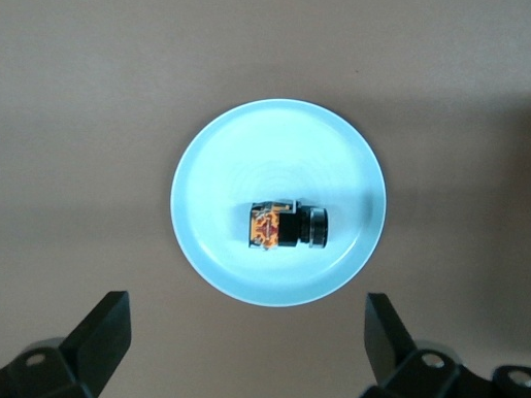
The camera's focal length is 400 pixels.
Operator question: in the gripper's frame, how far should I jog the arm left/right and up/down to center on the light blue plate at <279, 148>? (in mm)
17 right and 58 up
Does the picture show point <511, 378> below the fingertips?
Yes.
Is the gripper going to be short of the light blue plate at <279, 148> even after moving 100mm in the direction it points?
Yes.
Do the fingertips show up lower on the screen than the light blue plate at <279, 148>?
Yes.
